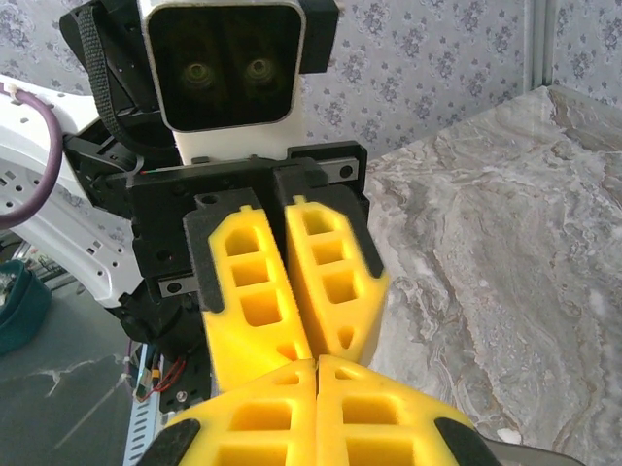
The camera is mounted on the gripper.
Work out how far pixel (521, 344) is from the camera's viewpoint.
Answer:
about 40.0 cm
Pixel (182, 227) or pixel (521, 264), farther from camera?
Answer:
pixel (521, 264)
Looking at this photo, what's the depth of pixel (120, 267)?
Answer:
about 44.1 cm
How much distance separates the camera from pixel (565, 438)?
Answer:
about 33.1 cm
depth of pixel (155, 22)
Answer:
about 10.0 cm
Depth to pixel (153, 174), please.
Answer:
about 13.7 cm
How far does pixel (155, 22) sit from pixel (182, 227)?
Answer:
about 7.1 cm
